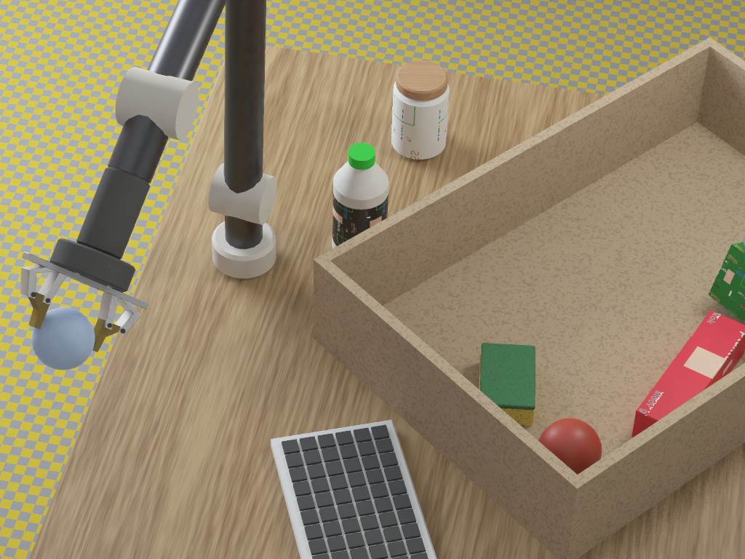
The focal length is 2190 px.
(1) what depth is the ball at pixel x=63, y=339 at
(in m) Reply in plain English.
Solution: About 2.0 meters from the camera.
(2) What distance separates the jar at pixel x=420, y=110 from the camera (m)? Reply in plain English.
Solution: The camera is 2.5 meters from the jar at pixel x=420, y=110.
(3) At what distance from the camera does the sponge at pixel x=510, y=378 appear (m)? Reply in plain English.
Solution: Roughly 2.3 meters from the viewpoint.
